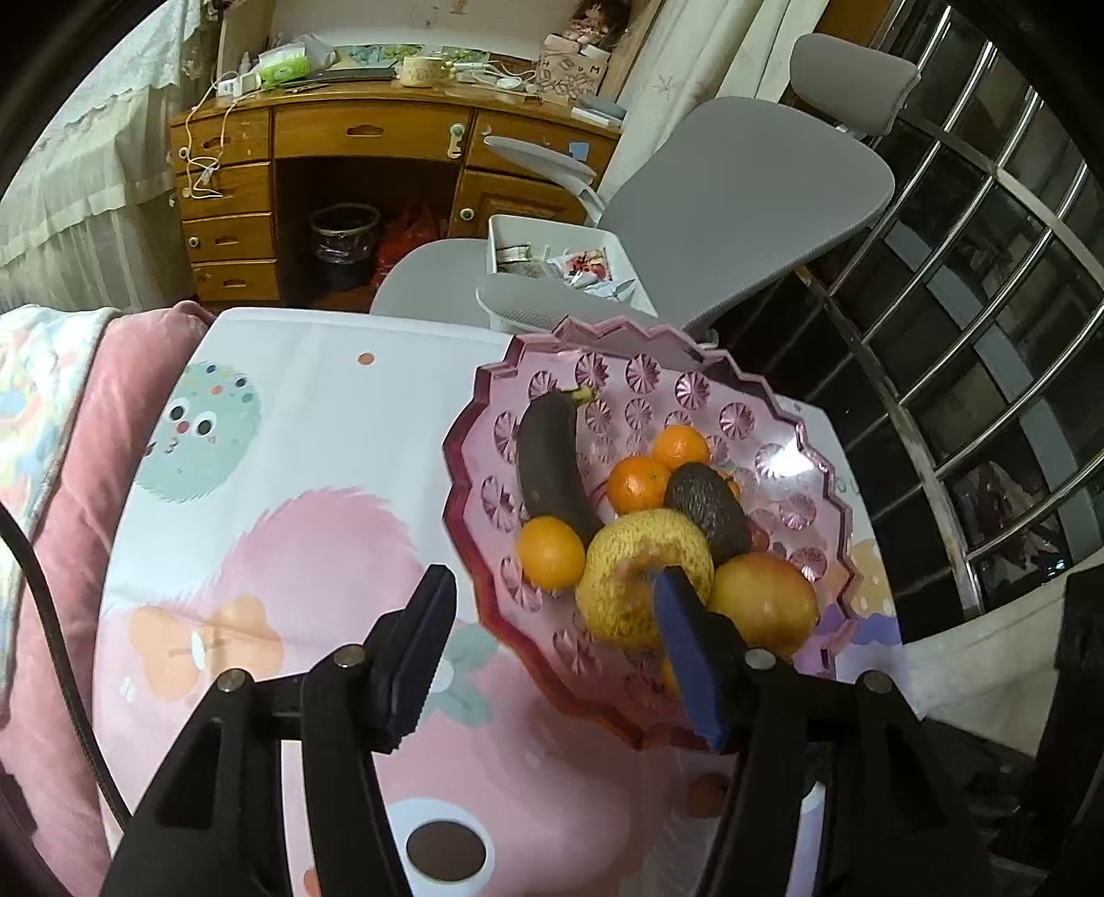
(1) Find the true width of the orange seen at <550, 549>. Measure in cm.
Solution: 3.0 centimeters
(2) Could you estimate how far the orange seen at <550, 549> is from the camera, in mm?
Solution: 189 millimeters from the camera.
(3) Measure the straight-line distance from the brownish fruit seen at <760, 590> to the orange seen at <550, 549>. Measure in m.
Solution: Best guess: 0.102 meters.
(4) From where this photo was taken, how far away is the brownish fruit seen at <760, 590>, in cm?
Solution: 17.8 centimeters from the camera.
